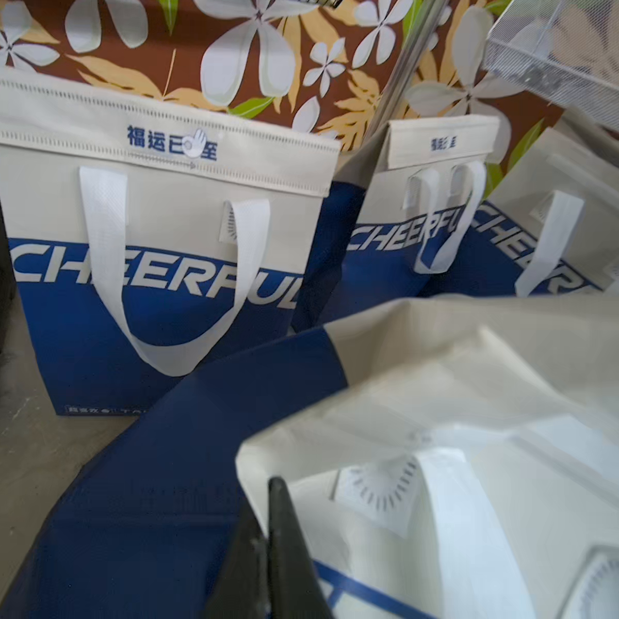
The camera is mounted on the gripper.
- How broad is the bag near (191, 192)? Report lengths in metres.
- ~0.190 metres
